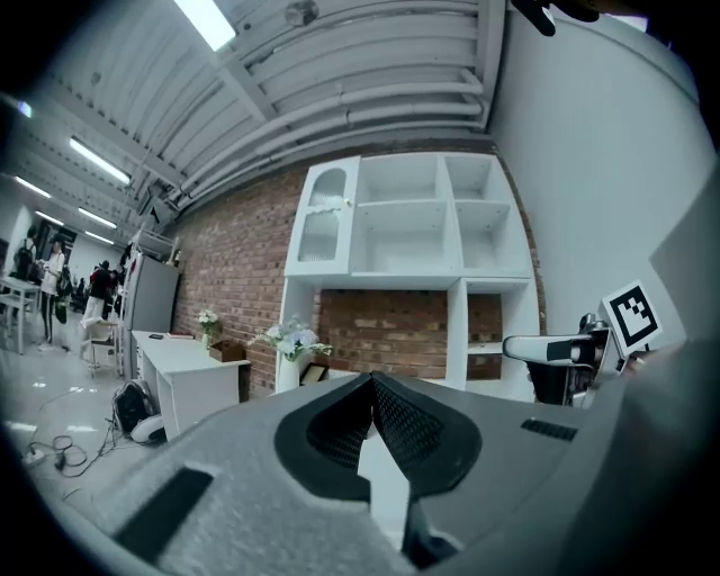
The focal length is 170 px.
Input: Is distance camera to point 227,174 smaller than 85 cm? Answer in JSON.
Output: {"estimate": false}
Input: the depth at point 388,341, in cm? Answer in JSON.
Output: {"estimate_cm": 81.9}
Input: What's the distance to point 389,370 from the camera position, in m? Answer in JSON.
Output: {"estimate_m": 0.786}
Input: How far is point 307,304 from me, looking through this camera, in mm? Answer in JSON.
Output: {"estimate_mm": 829}
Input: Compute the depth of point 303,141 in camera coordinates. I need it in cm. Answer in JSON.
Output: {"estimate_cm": 118.1}
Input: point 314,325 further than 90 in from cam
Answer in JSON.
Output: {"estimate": false}
